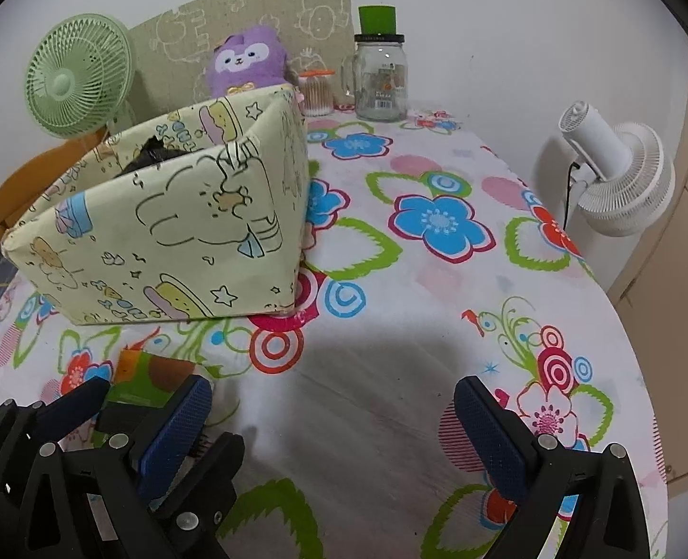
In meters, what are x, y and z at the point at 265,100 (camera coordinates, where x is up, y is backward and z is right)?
(0.144, -0.196, -0.060)

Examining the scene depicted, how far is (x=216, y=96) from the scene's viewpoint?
365 millimetres

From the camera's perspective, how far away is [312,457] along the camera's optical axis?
10.9cm

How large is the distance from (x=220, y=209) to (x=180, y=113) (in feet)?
0.563

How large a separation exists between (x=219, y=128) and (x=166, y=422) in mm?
223

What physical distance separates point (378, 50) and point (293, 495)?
18.52 inches

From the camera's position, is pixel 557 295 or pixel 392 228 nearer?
pixel 557 295

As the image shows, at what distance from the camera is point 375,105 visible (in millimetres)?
375

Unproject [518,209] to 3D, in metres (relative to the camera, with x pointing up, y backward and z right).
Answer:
(0.065, -0.227, 0.158)

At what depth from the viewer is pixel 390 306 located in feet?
0.533

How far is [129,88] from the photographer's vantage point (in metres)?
0.283

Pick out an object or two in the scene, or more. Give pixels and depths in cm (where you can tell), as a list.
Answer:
- box [167,234]: 10.9 cm
- green desk fan [76,76]
- glass jar [380,76]
- small cotton-swab jar [317,92]: 41.0 cm
- pack [144,377]: 11.0 cm
- white fan [619,177]

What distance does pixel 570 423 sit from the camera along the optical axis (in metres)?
0.103

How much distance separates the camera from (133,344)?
5.90 inches

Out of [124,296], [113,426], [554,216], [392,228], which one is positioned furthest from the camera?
[554,216]

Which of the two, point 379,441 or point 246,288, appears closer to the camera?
point 379,441

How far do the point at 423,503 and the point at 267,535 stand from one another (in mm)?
67

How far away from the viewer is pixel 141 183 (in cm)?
9.0
